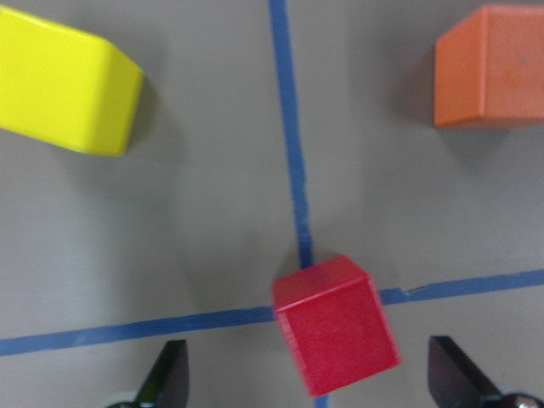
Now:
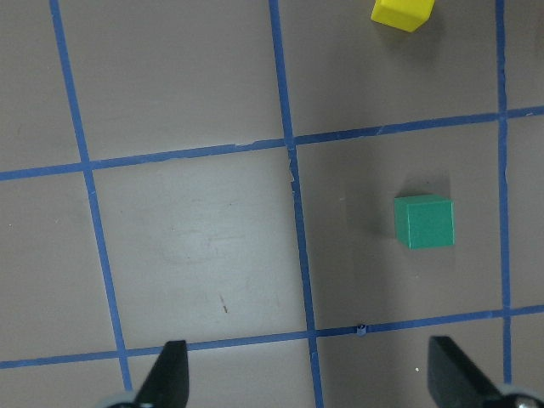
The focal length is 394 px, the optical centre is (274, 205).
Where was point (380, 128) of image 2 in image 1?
[150, 325]
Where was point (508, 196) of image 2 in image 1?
out of view
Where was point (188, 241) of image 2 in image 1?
out of view
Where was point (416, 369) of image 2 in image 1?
out of view
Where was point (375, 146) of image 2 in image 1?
[144, 354]
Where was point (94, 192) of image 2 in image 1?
out of view
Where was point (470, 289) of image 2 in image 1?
out of view
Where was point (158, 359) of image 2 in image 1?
on the gripper
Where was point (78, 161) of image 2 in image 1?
out of view
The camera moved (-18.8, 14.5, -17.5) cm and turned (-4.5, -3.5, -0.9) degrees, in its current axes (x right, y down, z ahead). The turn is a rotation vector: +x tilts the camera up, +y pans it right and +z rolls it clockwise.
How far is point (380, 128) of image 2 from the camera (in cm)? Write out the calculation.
In image 1: (150, 325)
Lens distortion: small
Corrected for the turn = (150, 325) rotated by (4.5, 3.5, 0.9) degrees = (177, 288)
Shift in x = 177 - 380 = -203 px
Pixels from centre = 177 - 274 = -97 px
Depth = (focal length * move right - pixels from centre * move ahead) / shift = (394 * (-18.8) - (-97) * (-17.5)) / (-203) = (-7407.2 - 1697.5) / (-203) = -9104.7 / (-203) = 44.9 cm
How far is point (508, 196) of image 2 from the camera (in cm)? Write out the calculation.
In image 1: out of view, so can't triangulate
Estimated depth ~ 45.9 cm
